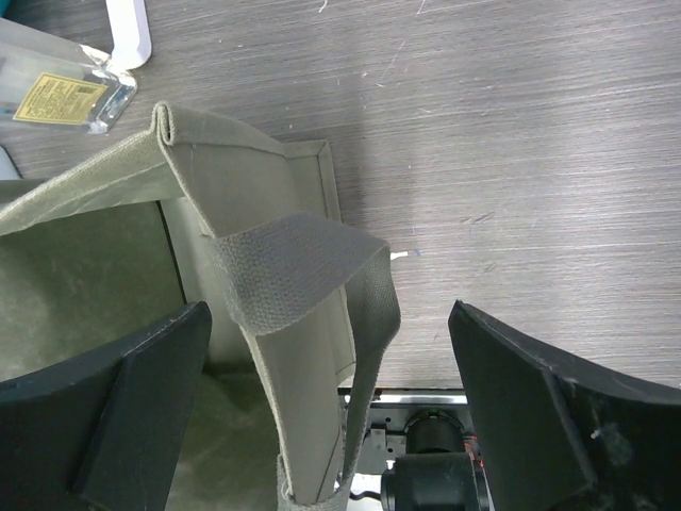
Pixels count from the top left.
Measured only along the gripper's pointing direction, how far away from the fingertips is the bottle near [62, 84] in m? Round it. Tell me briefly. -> Roughly 0.25 m.
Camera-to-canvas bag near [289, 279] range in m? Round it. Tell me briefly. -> It's roughly 0.16 m from the lens.
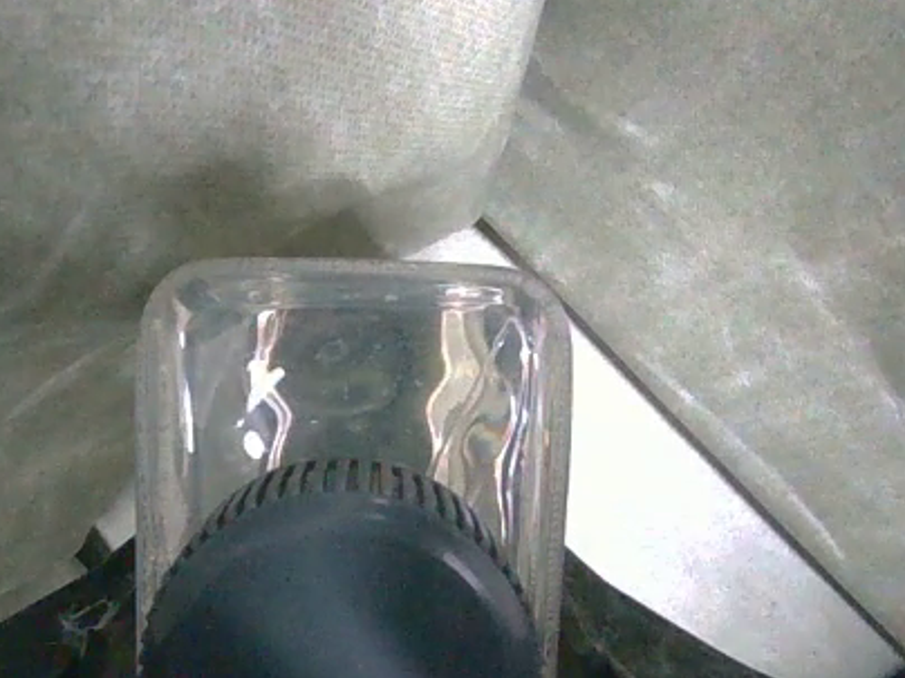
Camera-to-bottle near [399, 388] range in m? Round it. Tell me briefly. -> It's roughly 0.10 m from the lens.
